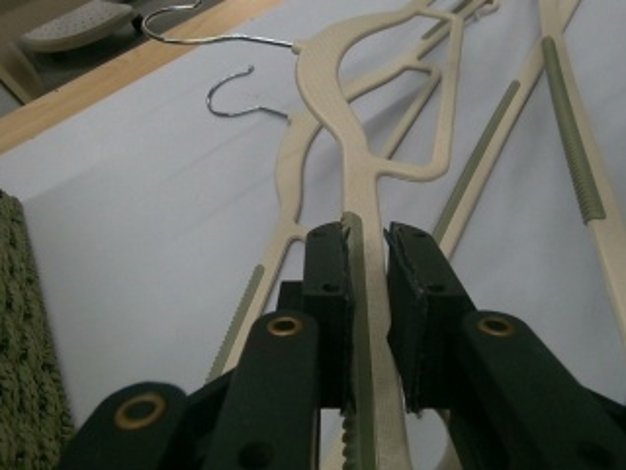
what depth is the spot at pixel (4, 120) at ~39 cm
Could you estimate how far the spot at pixel (218, 281) is from the camera? ~22 cm
Checking: how far is the spot at pixel (310, 208) from the spot at pixel (218, 281)? ~6 cm
Which one is deeper in the image, the spot at pixel (223, 79) or the spot at pixel (384, 126)? the spot at pixel (223, 79)
